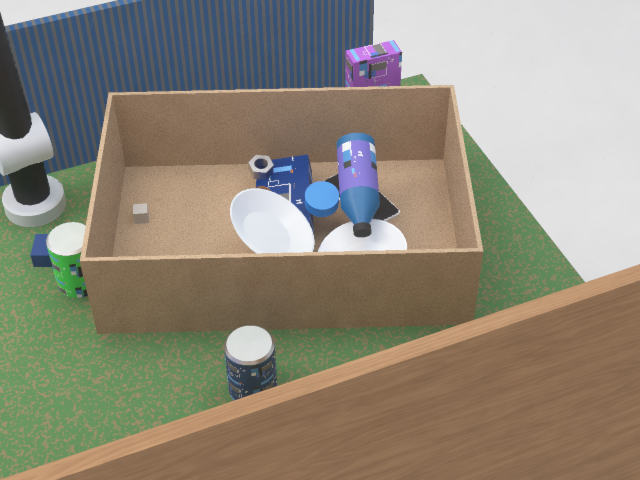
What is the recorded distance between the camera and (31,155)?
1.839 m

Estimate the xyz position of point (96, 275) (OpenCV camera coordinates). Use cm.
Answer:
(-33.6, 5.3, 166.7)

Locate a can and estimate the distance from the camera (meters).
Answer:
[67,258], 1.745 meters

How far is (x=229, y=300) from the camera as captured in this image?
1.716m

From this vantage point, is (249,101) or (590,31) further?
(590,31)

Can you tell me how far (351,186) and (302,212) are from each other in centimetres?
10.0

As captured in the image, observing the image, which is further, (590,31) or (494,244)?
(590,31)

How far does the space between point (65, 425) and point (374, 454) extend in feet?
2.032

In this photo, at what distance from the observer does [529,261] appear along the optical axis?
6.126 ft

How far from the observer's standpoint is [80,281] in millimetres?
1787

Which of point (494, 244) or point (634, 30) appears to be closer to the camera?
point (494, 244)

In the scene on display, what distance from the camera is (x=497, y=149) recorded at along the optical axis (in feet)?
10.587

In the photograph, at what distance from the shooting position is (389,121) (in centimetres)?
197.5

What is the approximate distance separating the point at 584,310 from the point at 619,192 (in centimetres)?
201.0

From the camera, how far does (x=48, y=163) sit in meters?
2.343

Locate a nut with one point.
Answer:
[260,162]

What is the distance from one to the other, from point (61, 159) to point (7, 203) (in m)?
0.437

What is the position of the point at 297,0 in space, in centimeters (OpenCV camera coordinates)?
(-4.7, -49.9, 231.0)

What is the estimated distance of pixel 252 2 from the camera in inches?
89.33
